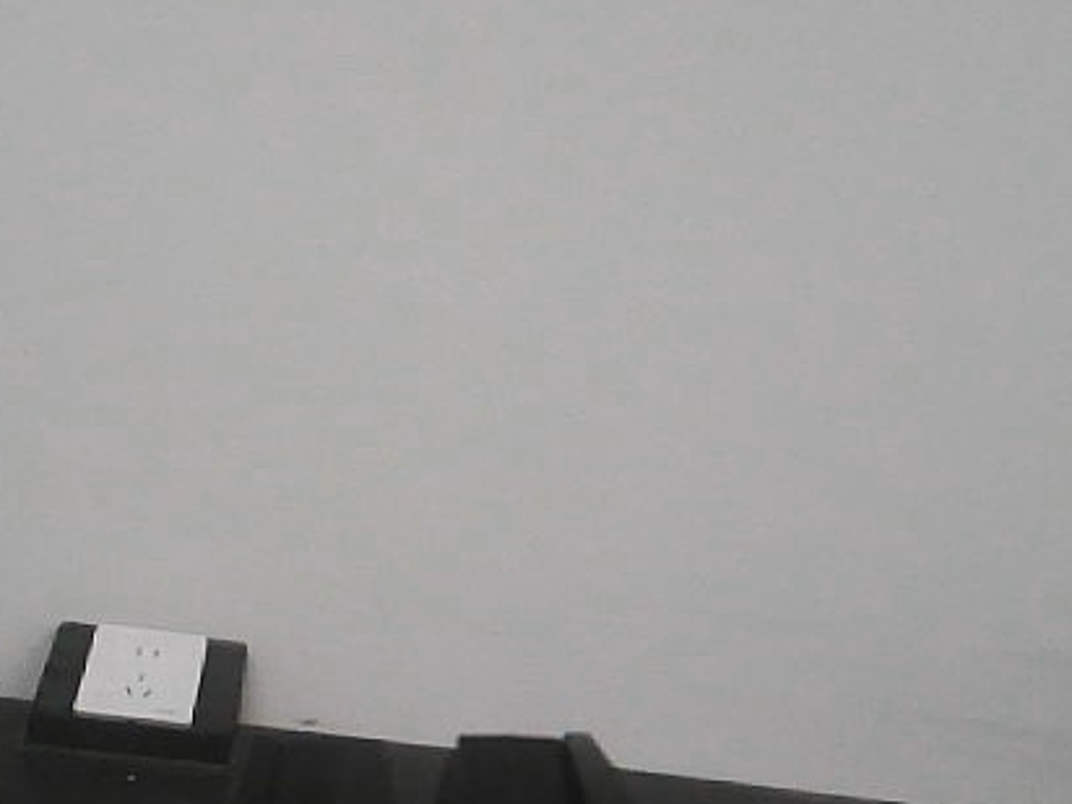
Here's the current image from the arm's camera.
Q: how wide the wall socket seen at (x=144, y=672) is?
Options: 29.7 centimetres | 16.2 centimetres | 8.8 centimetres
A: 8.8 centimetres
Q: please estimate depth for the wall socket seen at (x=144, y=672)
Options: 57.1 centimetres | 98.3 centimetres | 33.1 centimetres
A: 98.3 centimetres
